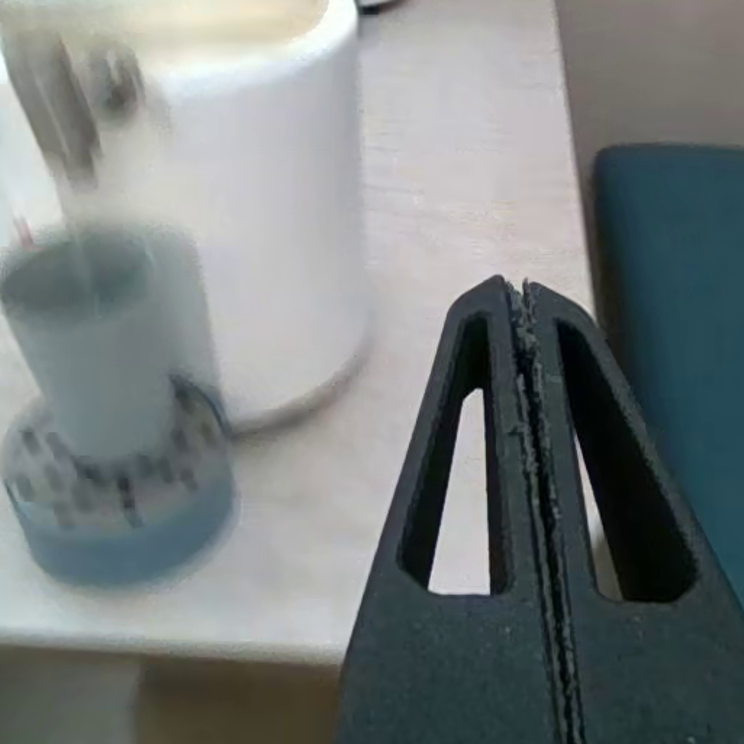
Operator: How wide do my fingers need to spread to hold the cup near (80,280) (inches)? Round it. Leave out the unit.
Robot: 3
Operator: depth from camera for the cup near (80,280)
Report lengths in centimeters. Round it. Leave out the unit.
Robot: 47
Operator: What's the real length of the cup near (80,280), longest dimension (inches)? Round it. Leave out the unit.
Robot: 5
